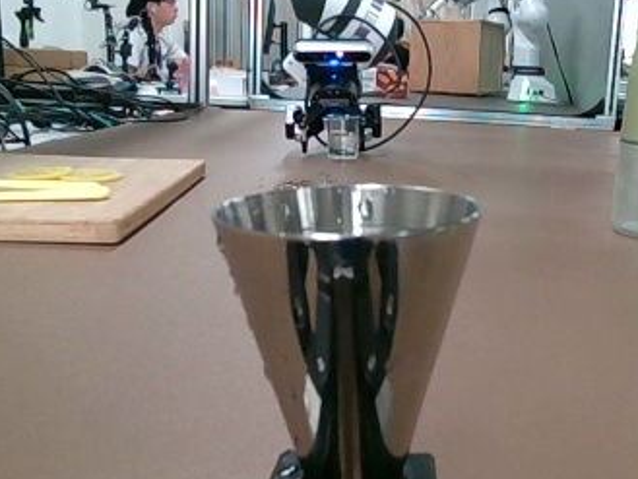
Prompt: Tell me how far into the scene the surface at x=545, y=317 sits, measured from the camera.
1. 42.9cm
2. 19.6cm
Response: 1. 42.9cm

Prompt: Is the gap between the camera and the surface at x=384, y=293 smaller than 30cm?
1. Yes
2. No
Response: 1. Yes

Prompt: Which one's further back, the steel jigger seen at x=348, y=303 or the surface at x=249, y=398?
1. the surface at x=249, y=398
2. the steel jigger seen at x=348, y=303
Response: 1. the surface at x=249, y=398

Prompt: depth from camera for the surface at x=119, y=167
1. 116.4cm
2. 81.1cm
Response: 2. 81.1cm

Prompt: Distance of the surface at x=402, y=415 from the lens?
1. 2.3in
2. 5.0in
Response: 2. 5.0in

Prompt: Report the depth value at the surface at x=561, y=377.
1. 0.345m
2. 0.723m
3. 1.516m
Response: 1. 0.345m

